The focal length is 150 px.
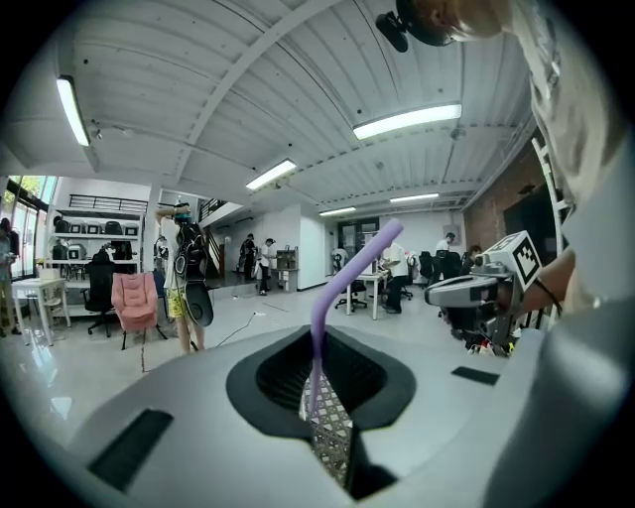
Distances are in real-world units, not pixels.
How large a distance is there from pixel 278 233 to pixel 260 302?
2.36m

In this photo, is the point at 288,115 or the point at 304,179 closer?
the point at 288,115

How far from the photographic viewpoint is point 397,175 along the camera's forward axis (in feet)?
9.44

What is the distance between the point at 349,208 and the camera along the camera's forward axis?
13.461 feet

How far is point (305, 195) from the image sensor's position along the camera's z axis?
12.874 ft

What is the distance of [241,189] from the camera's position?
11.385 ft

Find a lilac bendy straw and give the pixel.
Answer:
(325, 299)

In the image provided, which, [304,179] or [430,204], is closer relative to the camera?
[304,179]

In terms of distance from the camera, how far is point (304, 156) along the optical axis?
237.0cm

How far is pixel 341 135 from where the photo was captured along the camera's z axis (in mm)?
1855

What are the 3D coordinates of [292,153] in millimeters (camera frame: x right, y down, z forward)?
(-437, -1729, 2264)

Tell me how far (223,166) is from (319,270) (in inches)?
159.49

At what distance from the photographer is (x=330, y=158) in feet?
7.99

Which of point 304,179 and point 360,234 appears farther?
point 360,234

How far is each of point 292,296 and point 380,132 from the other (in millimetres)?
3810

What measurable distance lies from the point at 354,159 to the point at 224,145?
7.067 feet

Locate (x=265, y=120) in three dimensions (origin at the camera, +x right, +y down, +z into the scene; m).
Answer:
(-0.680, -1.741, 1.507)

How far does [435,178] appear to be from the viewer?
2763mm
